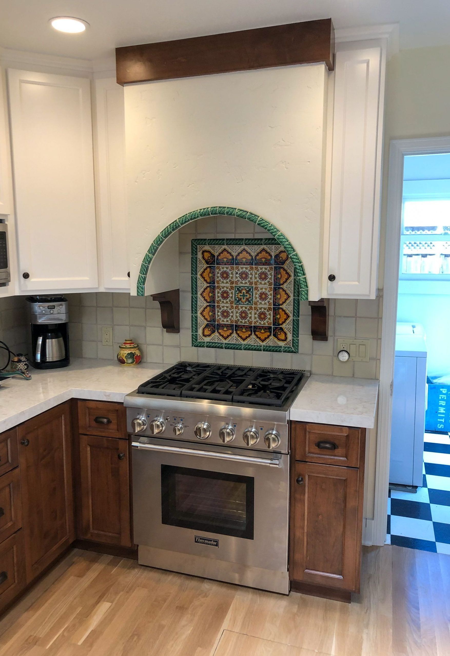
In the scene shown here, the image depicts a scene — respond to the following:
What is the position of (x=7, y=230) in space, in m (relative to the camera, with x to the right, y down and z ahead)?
(-1.03, -0.46, 2.42)

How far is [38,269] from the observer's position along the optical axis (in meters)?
2.54

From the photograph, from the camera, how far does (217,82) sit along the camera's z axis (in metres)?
2.21

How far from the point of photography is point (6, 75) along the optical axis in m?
2.35

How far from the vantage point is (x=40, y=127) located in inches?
95.8

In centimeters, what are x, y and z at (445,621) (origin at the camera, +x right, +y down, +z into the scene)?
(93, 124, 215)

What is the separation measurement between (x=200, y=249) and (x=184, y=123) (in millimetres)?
712

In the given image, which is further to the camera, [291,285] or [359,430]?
[291,285]

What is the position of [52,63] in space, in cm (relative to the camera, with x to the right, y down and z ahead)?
(-82, -126, 244)

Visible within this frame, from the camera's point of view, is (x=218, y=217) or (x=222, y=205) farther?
(x=218, y=217)

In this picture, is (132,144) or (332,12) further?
(132,144)

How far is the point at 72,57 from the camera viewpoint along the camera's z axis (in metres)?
2.44

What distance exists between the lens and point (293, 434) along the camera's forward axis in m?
2.18

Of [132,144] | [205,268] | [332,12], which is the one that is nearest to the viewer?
[332,12]

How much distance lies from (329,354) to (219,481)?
0.87 metres

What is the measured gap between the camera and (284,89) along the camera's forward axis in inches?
84.3

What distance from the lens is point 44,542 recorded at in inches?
92.4

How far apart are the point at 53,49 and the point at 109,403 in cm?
166

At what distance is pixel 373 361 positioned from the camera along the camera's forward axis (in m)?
2.61

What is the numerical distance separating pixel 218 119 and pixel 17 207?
3.42ft

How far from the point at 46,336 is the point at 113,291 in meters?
0.47

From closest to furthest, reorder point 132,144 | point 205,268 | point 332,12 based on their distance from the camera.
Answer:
point 332,12 → point 132,144 → point 205,268

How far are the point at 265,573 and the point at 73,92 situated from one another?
244cm
